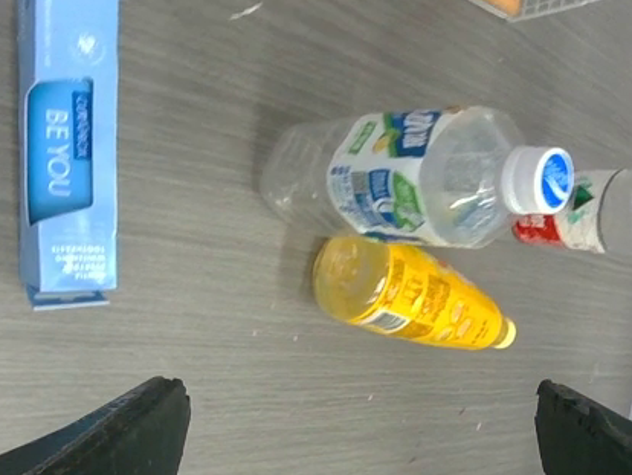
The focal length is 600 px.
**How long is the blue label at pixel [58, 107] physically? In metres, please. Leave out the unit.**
0.063

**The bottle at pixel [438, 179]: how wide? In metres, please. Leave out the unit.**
0.066

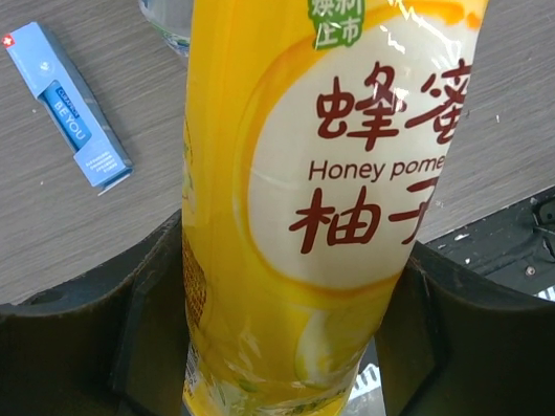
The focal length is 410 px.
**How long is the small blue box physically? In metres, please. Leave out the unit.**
0.166

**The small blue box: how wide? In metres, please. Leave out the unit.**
0.045

